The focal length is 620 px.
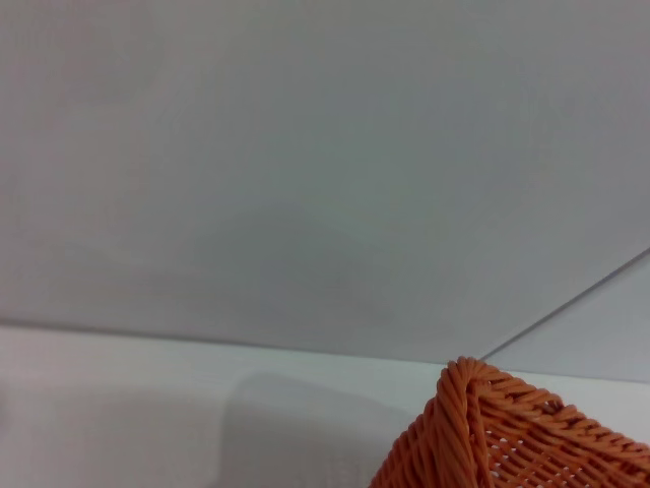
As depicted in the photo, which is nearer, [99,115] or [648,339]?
[99,115]

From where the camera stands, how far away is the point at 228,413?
0.32 meters

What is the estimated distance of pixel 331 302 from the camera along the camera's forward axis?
1.066ft

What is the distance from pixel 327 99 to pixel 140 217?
0.09m

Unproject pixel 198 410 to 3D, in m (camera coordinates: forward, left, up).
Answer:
(0.307, 0.059, -0.081)

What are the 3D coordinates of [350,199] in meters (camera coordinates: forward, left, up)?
(0.258, -0.014, 0.020)

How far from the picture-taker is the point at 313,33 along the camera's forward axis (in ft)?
0.62

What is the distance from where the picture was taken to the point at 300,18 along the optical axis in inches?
7.31

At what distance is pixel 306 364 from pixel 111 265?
14.2cm

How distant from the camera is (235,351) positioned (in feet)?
1.11

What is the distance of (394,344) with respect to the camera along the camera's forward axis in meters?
0.38

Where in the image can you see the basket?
[498, 438]

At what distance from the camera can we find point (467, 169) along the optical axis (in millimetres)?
258

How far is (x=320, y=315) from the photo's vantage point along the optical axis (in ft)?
1.10

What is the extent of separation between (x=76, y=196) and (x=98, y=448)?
115 millimetres

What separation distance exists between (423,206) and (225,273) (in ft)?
0.31

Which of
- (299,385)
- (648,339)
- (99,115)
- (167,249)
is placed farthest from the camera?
(648,339)

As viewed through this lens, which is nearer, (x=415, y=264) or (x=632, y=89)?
(x=632, y=89)
